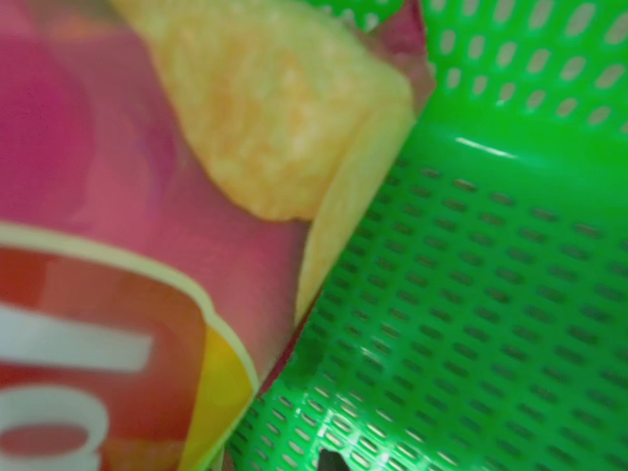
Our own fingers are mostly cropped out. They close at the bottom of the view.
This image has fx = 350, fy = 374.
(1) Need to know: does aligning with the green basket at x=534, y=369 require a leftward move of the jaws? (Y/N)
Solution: N
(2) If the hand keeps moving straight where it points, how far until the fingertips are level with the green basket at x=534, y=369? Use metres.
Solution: 0.024m
